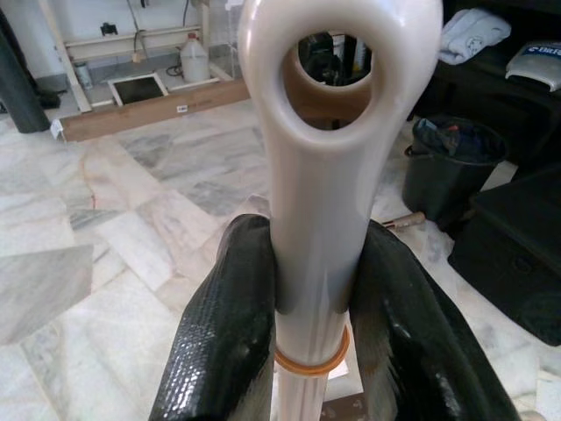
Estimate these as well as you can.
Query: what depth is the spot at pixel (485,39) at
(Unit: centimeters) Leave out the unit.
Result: 112.7
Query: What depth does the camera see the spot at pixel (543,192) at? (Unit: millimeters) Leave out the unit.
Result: 967
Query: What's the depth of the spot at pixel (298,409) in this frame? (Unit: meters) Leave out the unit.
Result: 0.133
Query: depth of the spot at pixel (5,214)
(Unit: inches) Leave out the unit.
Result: 45.9
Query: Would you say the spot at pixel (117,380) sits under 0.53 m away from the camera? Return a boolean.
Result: False
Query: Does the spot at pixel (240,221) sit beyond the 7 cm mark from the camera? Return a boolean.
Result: True
